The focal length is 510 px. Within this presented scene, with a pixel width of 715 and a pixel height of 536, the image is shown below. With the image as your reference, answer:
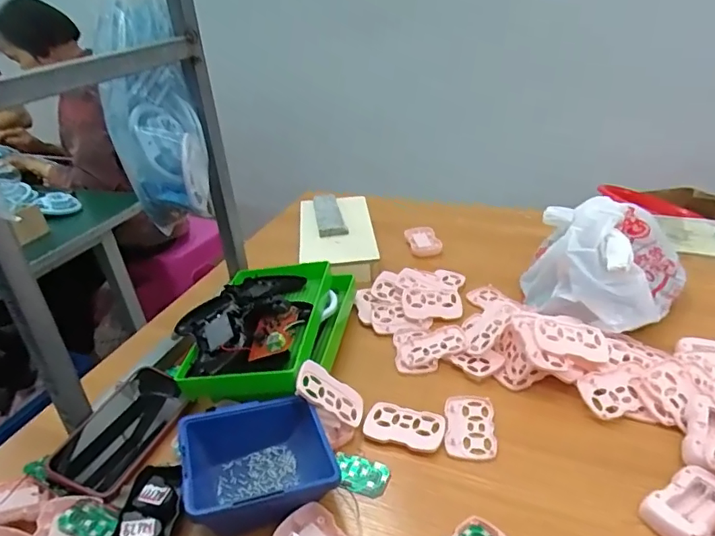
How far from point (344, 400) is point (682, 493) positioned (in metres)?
0.34

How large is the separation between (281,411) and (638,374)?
411 mm

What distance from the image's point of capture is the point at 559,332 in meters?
0.63

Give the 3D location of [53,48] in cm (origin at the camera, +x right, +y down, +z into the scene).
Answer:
(-85.7, -61.9, 144.9)

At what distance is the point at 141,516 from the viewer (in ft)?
1.59

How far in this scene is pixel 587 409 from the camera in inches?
22.83

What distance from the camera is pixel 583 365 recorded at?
60.5cm

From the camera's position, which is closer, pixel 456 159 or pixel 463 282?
pixel 463 282

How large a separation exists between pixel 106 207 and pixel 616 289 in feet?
4.41

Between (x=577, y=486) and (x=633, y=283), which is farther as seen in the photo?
(x=633, y=283)

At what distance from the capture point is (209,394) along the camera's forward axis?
611 mm

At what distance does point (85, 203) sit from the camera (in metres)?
1.42

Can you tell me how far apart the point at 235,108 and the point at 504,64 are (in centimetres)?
80.0

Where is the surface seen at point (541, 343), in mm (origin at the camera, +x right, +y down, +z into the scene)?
(218, 90, 610)

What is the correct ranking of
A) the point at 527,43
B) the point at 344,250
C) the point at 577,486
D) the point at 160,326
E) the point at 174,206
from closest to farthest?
the point at 577,486 < the point at 174,206 < the point at 160,326 < the point at 344,250 < the point at 527,43

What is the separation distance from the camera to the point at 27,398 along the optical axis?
1.18 m

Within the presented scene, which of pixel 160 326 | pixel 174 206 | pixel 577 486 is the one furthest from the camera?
pixel 160 326

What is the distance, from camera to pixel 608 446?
0.54m

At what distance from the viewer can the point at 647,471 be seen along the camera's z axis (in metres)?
0.51

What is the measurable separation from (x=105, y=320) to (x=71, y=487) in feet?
5.56

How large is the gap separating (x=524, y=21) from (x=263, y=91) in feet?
2.60

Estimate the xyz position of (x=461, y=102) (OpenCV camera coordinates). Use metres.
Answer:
(0.279, -0.444, 1.373)

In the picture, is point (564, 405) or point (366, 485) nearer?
point (366, 485)
